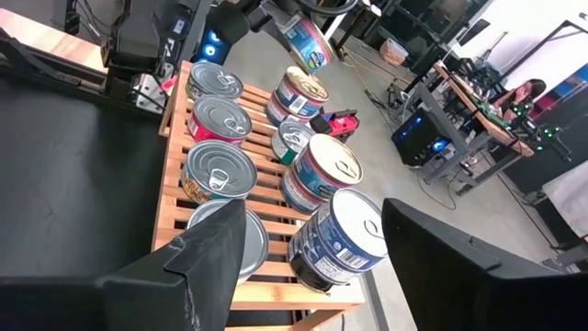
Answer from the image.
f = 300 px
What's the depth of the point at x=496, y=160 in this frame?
Approximately 3.304 meters.

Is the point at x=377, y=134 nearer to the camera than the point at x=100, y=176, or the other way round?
The point at x=100, y=176.

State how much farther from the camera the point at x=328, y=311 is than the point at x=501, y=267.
Approximately 0.341 meters.

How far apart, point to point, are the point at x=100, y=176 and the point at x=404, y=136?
Approximately 3.296 meters.

